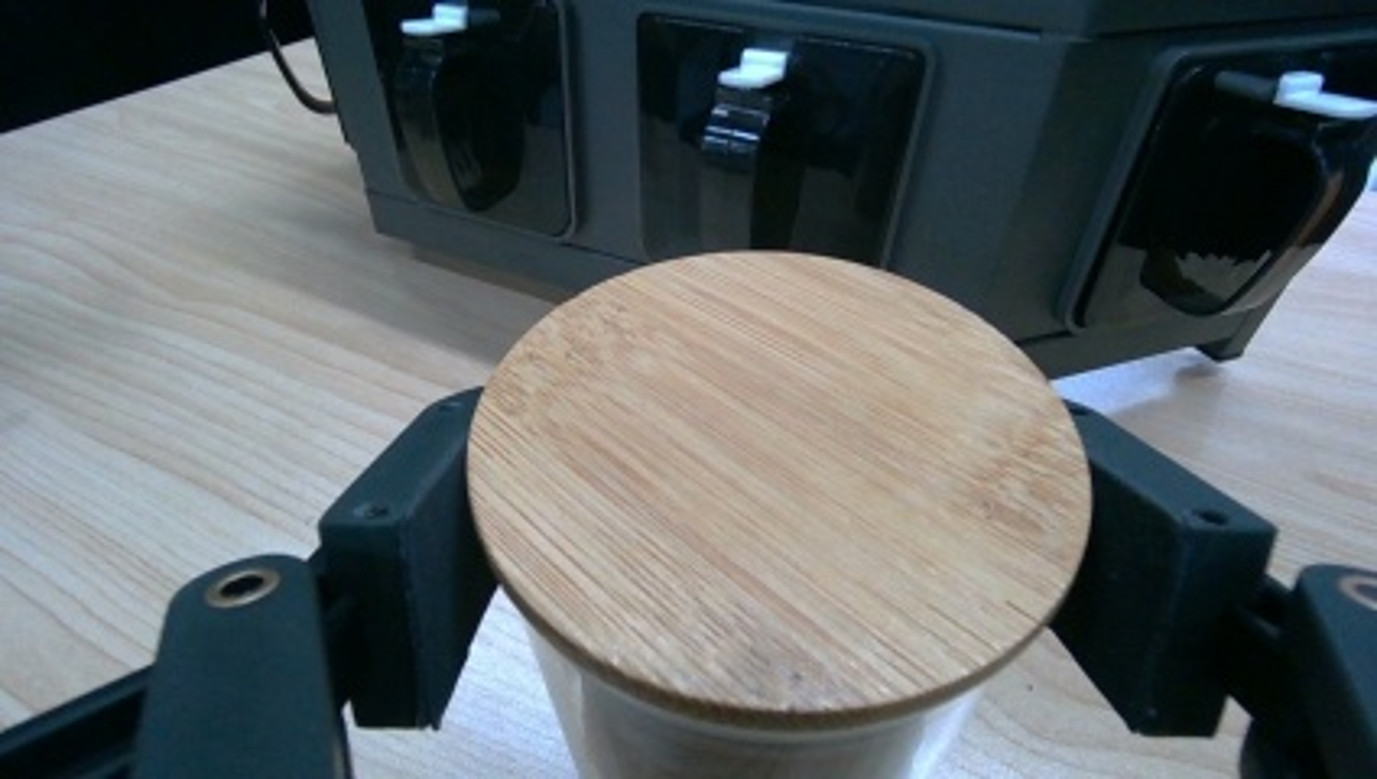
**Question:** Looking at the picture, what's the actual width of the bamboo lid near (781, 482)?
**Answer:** I'd put it at 2.1 inches.

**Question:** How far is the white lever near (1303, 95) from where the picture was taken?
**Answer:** Its depth is about 7.0 inches.

